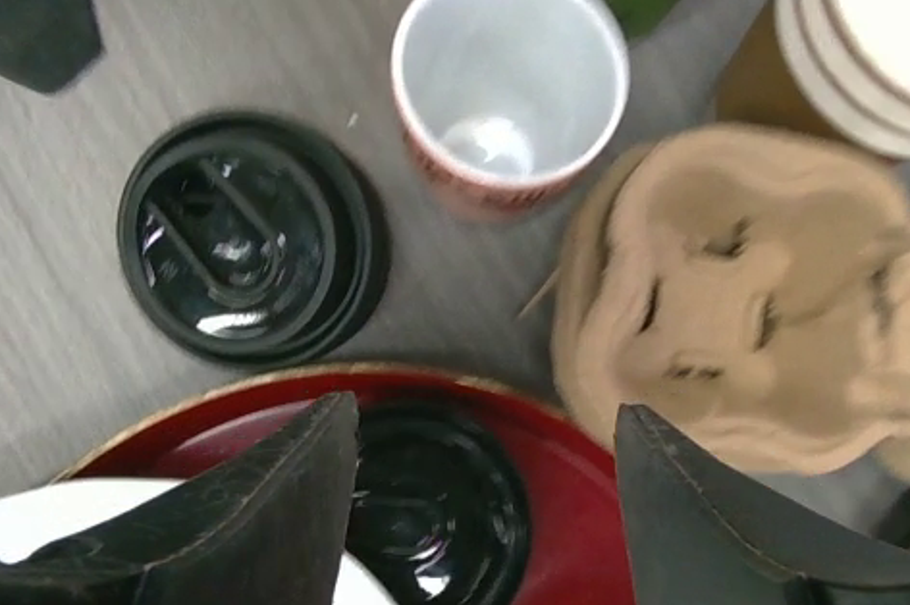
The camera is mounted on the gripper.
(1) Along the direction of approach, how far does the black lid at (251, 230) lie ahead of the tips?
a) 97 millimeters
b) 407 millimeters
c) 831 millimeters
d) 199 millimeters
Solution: a
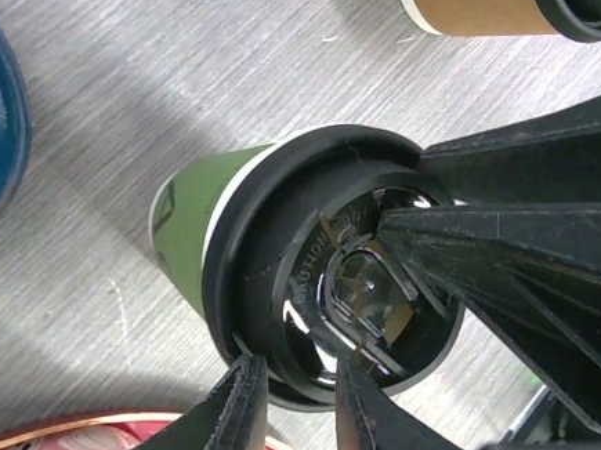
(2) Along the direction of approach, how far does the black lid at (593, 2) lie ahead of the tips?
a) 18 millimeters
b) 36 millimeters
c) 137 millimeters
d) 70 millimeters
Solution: c
